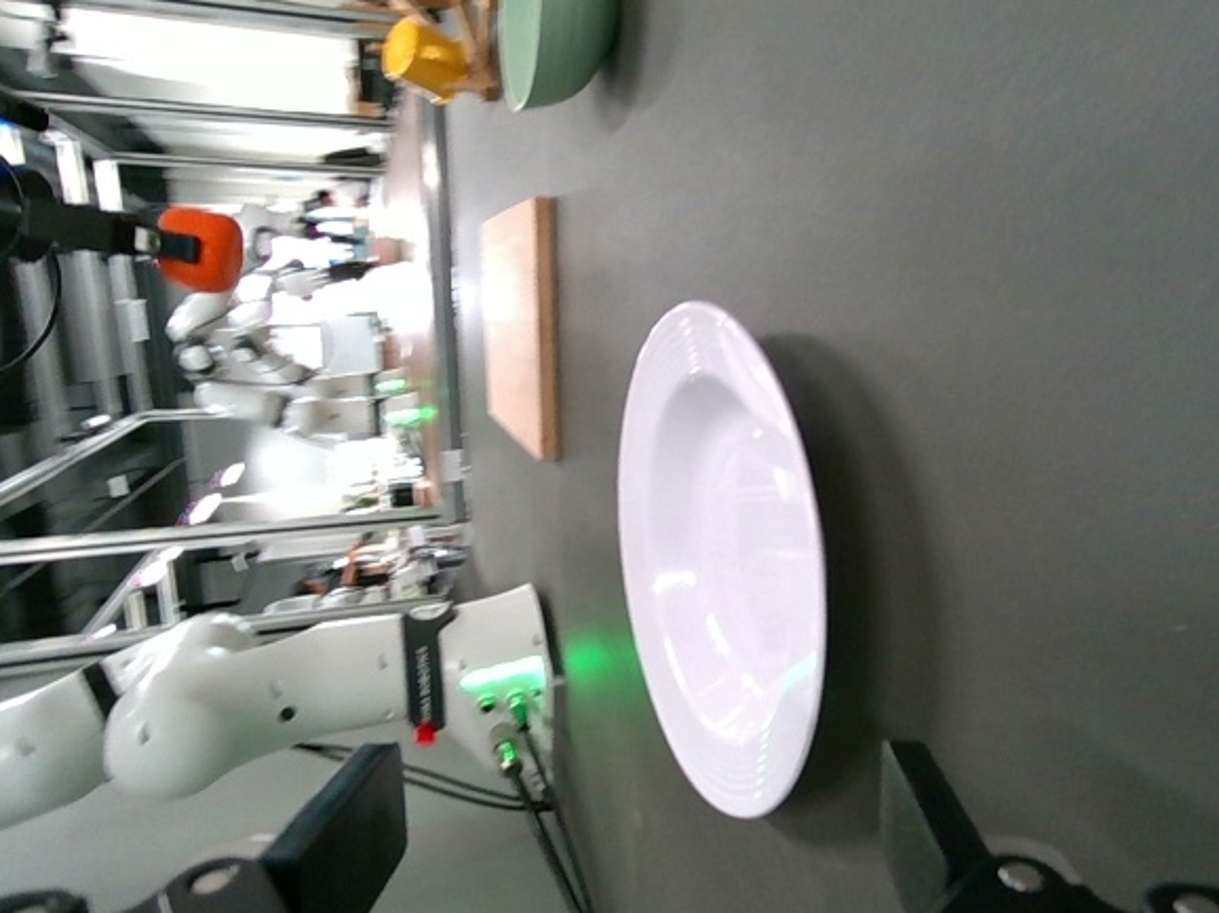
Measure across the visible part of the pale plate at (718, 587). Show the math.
True size ≈ 20.8 cm
Edges: (697, 303), (749, 819)
Size in pixels = √((749 - 697)² + (819 - 303)²) = 519 px
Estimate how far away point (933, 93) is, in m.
0.246
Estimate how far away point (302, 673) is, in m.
0.773
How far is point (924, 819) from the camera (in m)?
0.119
